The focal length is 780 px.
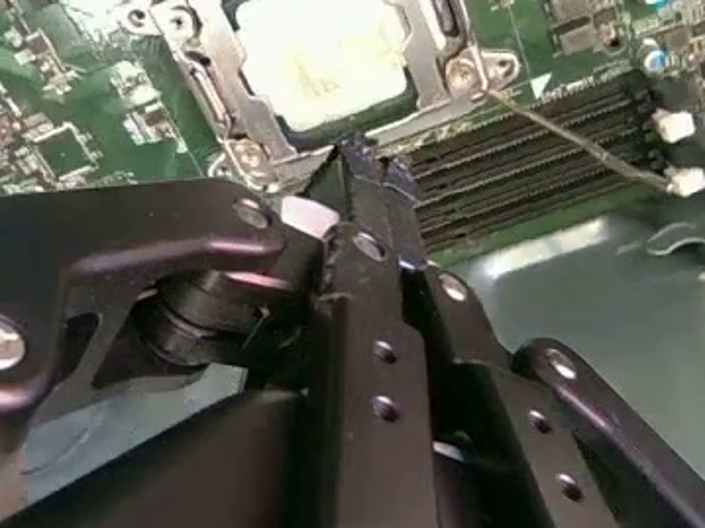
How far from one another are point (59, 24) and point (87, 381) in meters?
0.164

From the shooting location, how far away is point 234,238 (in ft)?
0.347

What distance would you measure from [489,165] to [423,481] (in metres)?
0.185

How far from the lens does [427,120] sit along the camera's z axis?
24.1 centimetres

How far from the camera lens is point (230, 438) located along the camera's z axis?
7.8cm

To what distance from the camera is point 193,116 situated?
241mm

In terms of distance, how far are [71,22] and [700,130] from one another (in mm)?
192

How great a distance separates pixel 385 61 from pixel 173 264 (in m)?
0.144

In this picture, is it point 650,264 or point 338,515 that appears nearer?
point 338,515

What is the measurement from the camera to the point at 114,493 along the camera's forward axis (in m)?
0.066

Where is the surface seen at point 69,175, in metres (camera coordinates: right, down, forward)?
(-0.094, -0.029, 0.252)

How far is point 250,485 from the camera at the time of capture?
2.90 inches

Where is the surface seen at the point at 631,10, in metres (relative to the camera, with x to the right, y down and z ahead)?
(0.080, -0.073, 0.225)

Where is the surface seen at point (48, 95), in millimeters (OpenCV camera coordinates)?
(-95, -53, 236)

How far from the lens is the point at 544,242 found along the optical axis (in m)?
0.269

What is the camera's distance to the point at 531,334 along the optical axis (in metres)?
0.241

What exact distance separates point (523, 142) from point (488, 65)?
0.096ft

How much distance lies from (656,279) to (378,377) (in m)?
0.176

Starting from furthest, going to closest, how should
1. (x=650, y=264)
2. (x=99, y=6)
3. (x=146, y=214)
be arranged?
(x=650, y=264) → (x=99, y=6) → (x=146, y=214)

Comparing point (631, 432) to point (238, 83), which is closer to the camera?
point (631, 432)

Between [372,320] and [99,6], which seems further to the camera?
[99,6]

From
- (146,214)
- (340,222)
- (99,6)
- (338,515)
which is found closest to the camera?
(338,515)

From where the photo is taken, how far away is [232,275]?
106 millimetres
